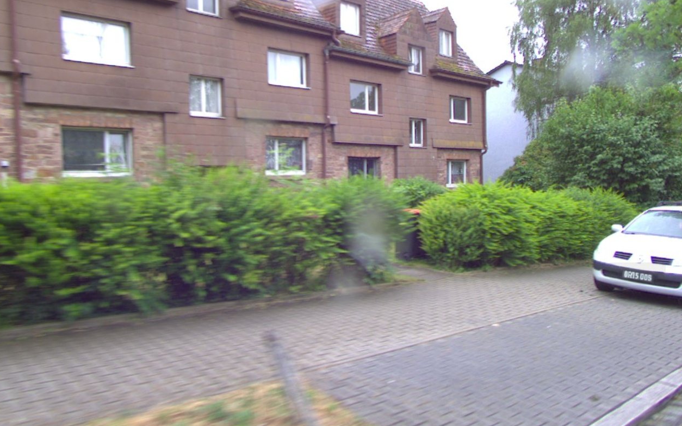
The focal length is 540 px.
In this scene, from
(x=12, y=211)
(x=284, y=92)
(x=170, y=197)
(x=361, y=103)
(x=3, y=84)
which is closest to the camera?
(x=12, y=211)

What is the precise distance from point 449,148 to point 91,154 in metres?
14.8

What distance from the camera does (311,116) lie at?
56.9 ft

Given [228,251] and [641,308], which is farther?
[641,308]

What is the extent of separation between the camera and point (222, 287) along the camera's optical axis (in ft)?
22.0

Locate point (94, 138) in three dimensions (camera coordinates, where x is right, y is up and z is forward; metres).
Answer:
(-6.27, 1.83, 13.27)

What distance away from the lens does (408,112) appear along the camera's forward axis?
2099 cm

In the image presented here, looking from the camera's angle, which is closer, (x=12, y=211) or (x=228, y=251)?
(x=12, y=211)

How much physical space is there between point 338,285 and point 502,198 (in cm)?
428

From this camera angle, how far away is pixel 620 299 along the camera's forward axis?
8567mm

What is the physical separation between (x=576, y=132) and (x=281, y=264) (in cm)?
1465

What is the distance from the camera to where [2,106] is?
1129 cm

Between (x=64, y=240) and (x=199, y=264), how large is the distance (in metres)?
1.73

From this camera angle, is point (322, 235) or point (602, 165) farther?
point (602, 165)

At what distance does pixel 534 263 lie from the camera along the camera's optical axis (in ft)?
38.8

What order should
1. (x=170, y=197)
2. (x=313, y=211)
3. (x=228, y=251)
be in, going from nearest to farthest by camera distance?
(x=170, y=197) < (x=228, y=251) < (x=313, y=211)

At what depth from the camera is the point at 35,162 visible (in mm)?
11822

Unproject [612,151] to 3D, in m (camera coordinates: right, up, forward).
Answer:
(8.58, 1.89, 17.87)

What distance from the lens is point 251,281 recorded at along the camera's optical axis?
6.97 m

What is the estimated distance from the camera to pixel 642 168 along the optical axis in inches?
702

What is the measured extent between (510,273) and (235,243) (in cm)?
590

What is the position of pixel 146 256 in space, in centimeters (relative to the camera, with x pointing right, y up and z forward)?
(-206, -44, 557)

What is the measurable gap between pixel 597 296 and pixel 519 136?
2767cm
